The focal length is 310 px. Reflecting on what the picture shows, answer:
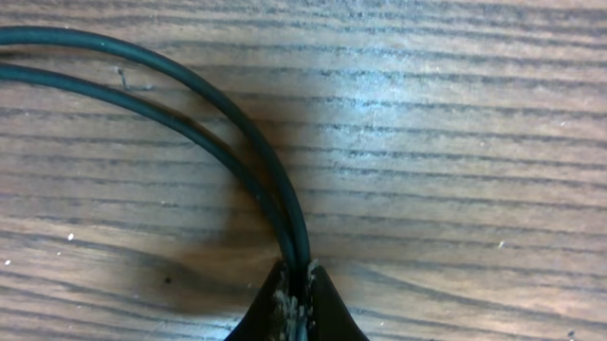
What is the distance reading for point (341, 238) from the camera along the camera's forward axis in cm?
9.8

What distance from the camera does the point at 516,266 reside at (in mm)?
103

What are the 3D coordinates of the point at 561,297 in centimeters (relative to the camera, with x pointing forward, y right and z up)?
(10.6, 8.9, -4.4)

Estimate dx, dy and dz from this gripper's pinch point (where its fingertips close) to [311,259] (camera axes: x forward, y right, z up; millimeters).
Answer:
(2, 3, 6)

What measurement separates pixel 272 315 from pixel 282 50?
0.231 feet

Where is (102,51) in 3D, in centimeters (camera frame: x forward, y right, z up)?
(8.5, -5.6, 3.3)

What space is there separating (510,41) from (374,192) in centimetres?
6.3

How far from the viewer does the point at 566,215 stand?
0.103m

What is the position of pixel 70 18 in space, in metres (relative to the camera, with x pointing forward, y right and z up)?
(0.085, -0.065, 0.043)

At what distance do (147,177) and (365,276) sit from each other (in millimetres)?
74

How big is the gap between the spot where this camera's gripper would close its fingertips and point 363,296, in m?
0.022

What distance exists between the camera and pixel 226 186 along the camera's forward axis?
93 mm

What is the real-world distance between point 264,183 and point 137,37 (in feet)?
0.180

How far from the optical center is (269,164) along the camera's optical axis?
9.2 centimetres

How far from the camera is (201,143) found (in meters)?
0.089

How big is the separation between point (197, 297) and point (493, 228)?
9.8 centimetres

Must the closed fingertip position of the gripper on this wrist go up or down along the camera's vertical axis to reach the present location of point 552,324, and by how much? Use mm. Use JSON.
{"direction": "down", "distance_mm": 20}

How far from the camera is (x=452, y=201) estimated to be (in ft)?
0.325

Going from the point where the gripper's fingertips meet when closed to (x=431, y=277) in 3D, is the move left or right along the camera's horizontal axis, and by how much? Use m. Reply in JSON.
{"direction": "right", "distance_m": 0.043}

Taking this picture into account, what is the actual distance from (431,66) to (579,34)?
0.050m

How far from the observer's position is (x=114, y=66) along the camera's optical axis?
87 millimetres

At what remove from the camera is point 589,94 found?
0.324 ft
